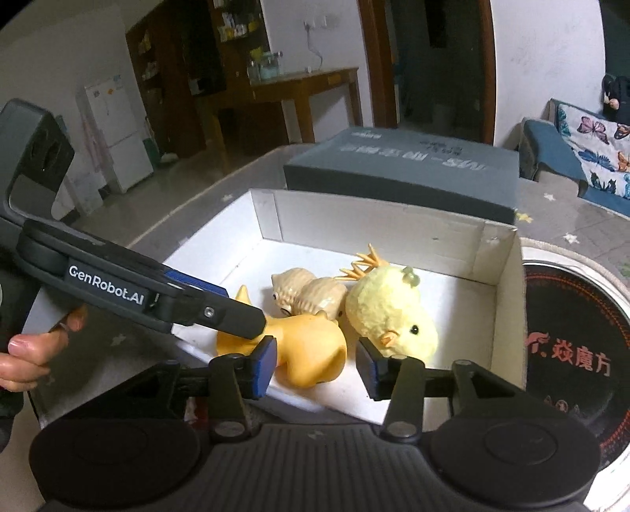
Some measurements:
What's the camera's distance to the dark grey box lid at pixel (405,173), in mm?
Answer:
271 millimeters
Give the pixel coordinates of the white open box.
Answer:
(393,224)
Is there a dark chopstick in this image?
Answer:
no
So how far away from us is the spot at (148,105) in this picture, in mm?
Answer:
2817 millimeters
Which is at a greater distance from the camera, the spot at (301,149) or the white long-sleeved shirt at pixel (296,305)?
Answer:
no white long-sleeved shirt in this image
Find a fluffy yellow chick and give the pixel.
Answer:
(390,315)
